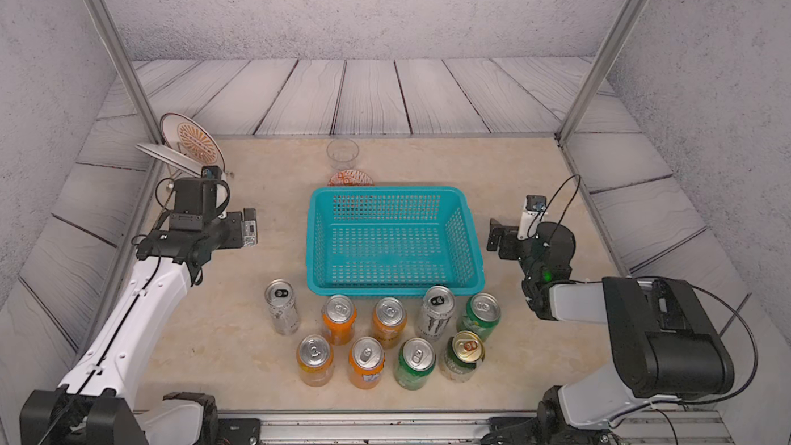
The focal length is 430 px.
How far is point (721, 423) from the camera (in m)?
0.766
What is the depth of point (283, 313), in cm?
77.9
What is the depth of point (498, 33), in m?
1.026
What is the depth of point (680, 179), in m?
0.856
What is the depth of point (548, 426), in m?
0.667
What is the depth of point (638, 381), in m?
0.460
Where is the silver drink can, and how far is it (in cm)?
(281, 298), 78.0 cm
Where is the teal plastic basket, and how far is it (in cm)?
(371, 242), 102.0 cm
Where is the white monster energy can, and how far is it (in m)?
(436, 314), 0.759 m
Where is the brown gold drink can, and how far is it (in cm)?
(464, 351), 74.5 cm
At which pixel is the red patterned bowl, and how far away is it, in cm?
(343, 177), 108.8 cm
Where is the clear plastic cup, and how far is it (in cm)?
(342, 154), 115.9 cm
